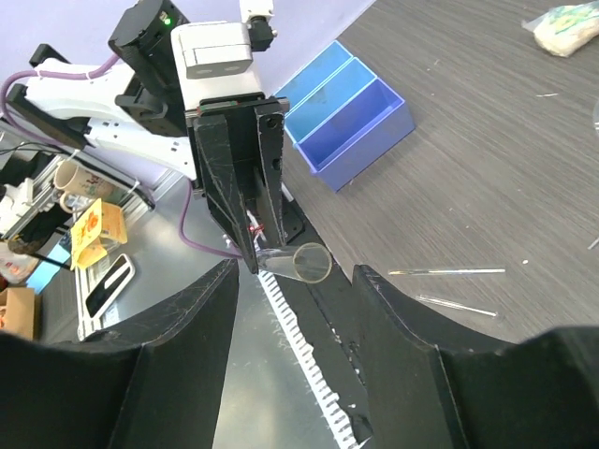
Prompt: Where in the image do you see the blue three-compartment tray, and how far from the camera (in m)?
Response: (346, 117), 0.594m

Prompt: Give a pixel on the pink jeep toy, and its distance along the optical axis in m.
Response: I'd need a view that shows the pink jeep toy, and this one doesn't.

